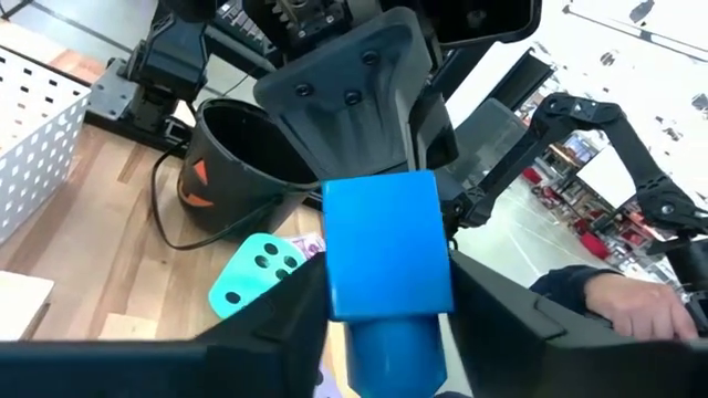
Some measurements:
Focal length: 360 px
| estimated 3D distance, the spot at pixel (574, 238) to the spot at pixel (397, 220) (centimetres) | 607.4 |
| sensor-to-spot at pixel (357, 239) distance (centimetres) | 9.3 |
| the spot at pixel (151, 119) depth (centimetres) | 51.6 |
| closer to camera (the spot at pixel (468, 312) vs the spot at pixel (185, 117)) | spot at pixel (468, 312) |
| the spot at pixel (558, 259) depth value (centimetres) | 437.1 |
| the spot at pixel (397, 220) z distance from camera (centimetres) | 9.4 |
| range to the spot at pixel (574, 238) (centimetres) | 523.5 |
